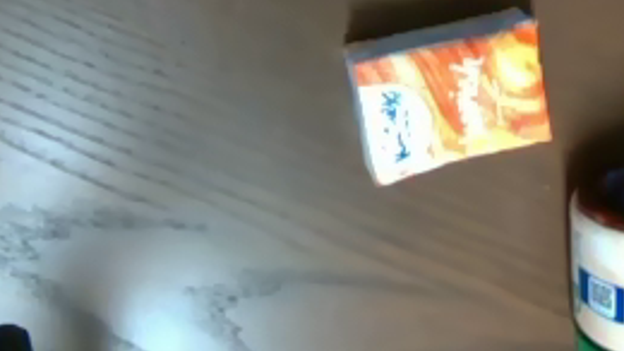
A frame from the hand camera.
The orange packet is roughly 0.07 metres across.
